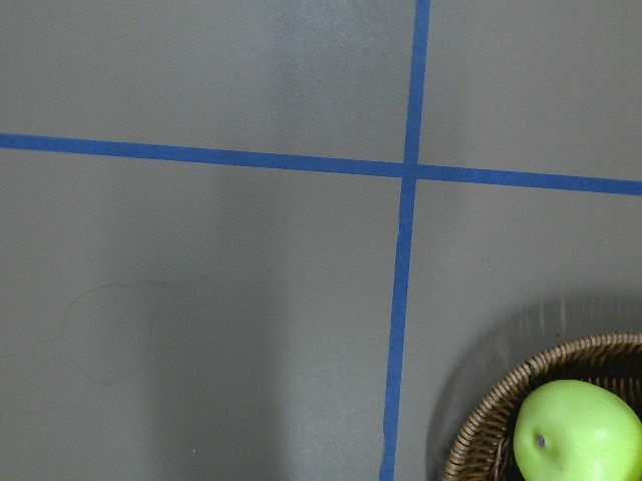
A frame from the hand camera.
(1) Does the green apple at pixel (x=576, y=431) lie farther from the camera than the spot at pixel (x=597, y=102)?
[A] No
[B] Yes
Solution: [A]
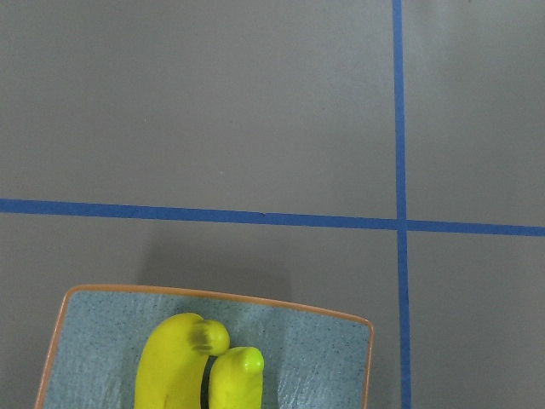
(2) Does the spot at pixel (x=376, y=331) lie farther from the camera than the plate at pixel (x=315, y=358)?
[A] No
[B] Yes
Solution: [B]
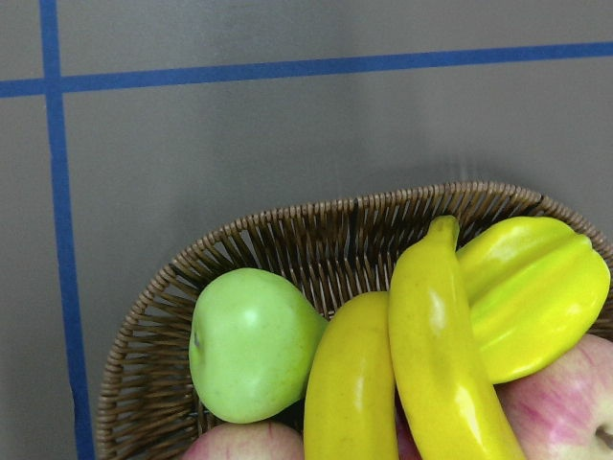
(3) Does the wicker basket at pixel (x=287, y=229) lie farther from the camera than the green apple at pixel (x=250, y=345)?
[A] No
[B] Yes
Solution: [B]
